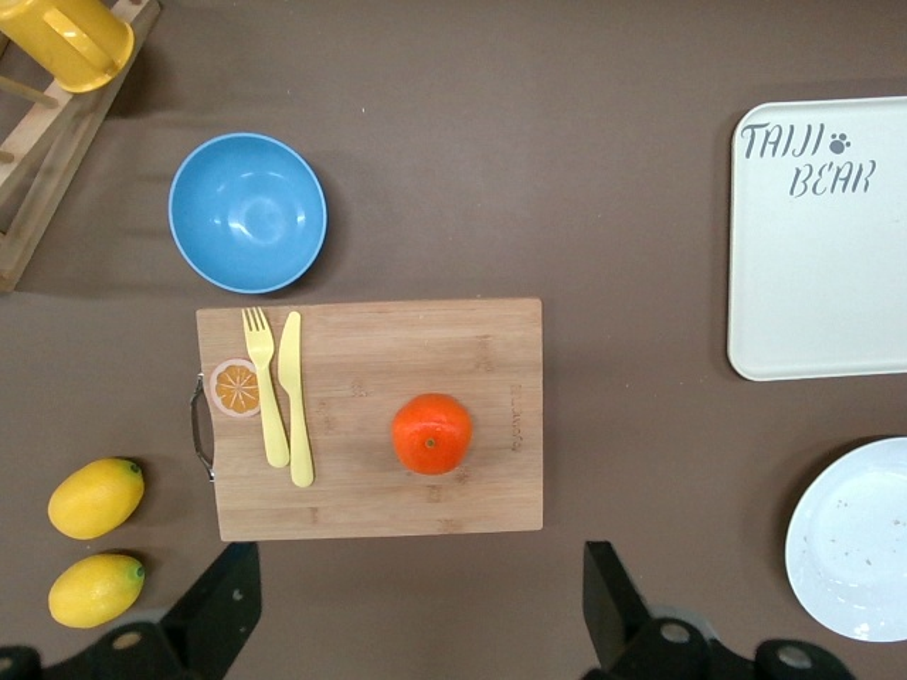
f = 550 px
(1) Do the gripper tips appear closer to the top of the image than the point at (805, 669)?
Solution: Yes.
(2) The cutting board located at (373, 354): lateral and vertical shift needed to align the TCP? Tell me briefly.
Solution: Jog 72 millimetres left and 21 millimetres up.
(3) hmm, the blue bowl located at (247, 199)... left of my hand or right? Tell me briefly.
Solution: From what I can see, left.
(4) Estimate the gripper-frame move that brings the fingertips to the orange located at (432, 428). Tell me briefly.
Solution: You'd move 12 millimetres left, 39 millimetres down and 320 millimetres forward.
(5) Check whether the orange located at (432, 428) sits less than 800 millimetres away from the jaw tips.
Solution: Yes.
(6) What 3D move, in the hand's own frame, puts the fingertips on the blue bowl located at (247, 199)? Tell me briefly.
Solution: It's 185 millimetres left, 167 millimetres up and 356 millimetres forward.
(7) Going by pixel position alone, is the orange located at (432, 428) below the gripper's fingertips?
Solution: No.
